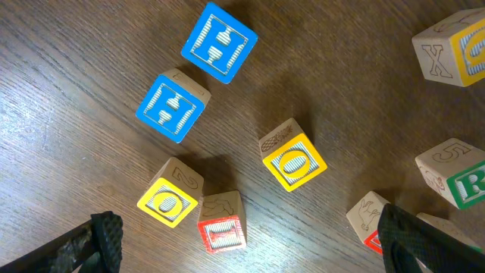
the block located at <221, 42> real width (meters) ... 0.03
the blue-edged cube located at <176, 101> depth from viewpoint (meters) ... 0.14
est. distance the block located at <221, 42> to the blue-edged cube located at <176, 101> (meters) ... 0.04
